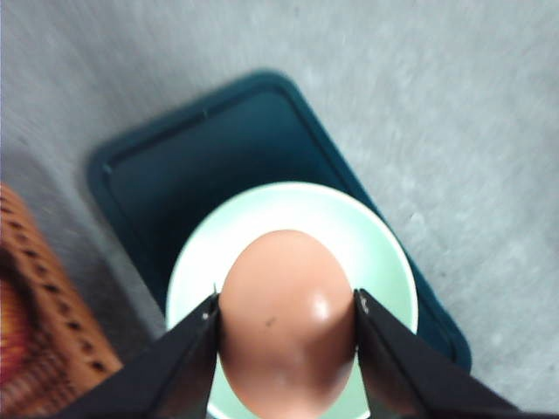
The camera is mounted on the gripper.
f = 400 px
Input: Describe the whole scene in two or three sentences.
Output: A brown egg is held between two black gripper fingers above a pale, round dish on a dark rectangular tray. The tray rests on a mottled grey surface. Part of a brown woven basket with something reddish inside shows at the left edge.
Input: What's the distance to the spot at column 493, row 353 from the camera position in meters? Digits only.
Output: 0.297
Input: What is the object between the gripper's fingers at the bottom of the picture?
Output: A brown egg
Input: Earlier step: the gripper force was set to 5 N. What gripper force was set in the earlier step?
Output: 5 N
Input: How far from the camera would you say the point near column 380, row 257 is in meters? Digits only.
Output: 0.247
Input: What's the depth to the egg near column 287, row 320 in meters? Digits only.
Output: 0.104
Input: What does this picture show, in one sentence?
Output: A gripper holds a brown egg over a pale round dish on a dark tray, with a woven basket partly visible at the left.
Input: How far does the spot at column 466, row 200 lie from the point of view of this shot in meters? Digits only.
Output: 0.320
